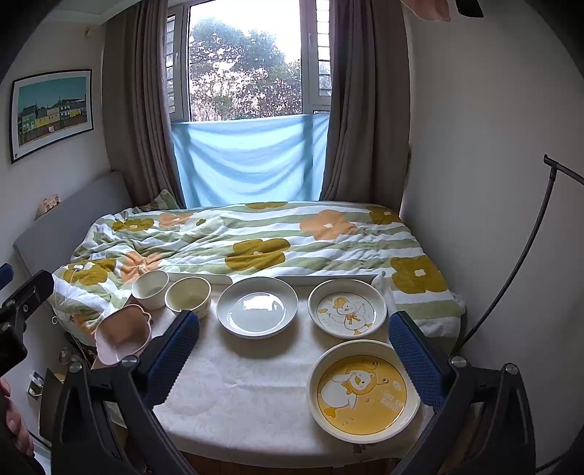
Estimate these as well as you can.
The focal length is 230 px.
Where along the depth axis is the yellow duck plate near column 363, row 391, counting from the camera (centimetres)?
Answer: 31.5
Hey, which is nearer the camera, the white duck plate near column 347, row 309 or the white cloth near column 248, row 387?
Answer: white cloth
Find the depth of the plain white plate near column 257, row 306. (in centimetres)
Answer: 50.7
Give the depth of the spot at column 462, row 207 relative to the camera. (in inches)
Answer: 31.0
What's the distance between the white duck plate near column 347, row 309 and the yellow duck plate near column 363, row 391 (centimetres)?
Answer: 20.6
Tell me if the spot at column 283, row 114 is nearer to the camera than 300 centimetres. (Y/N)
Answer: Y
